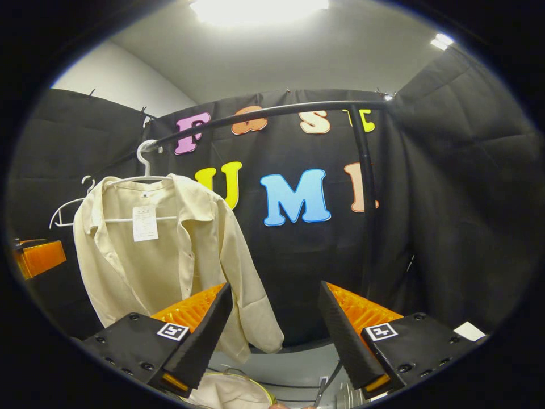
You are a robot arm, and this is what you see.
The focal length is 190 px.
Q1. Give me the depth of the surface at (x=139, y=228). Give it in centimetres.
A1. 28.9

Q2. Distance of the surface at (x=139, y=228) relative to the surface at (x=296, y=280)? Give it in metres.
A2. 0.749

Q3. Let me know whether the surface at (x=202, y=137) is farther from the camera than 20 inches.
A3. Yep.

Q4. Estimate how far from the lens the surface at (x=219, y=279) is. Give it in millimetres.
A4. 360

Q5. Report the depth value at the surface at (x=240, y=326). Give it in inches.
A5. 14.9

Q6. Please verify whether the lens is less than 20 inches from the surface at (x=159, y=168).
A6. Nope.

